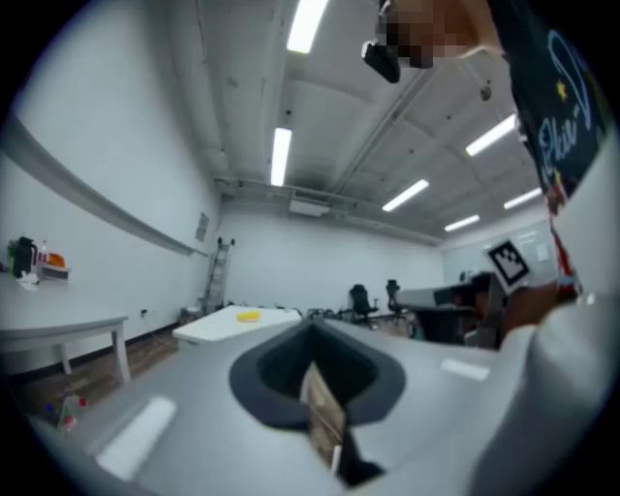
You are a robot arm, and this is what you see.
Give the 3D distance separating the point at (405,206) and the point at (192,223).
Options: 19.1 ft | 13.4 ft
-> 19.1 ft
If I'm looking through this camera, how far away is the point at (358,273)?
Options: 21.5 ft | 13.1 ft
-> 13.1 ft
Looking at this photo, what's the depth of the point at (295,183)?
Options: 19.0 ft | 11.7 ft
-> 11.7 ft
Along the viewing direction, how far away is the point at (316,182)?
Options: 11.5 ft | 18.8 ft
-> 11.5 ft
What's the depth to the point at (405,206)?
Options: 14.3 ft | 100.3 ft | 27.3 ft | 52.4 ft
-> 14.3 ft
